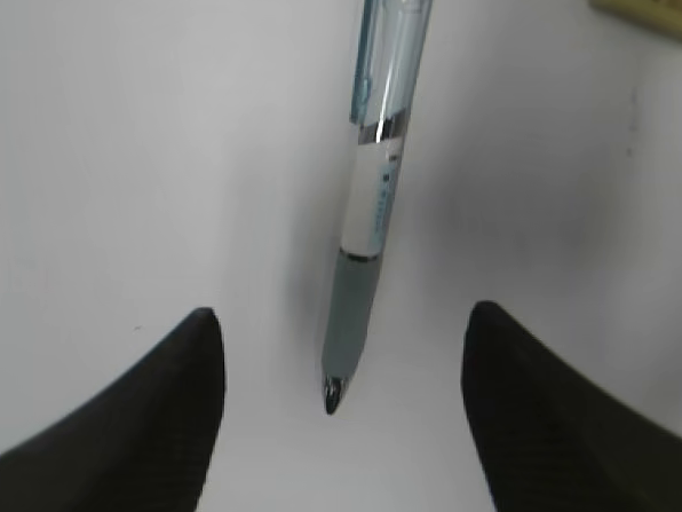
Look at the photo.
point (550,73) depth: 5.7 inches
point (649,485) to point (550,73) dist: 4.4 inches
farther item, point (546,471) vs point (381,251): point (381,251)
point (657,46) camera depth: 5.6 inches
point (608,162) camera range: 6.0 inches
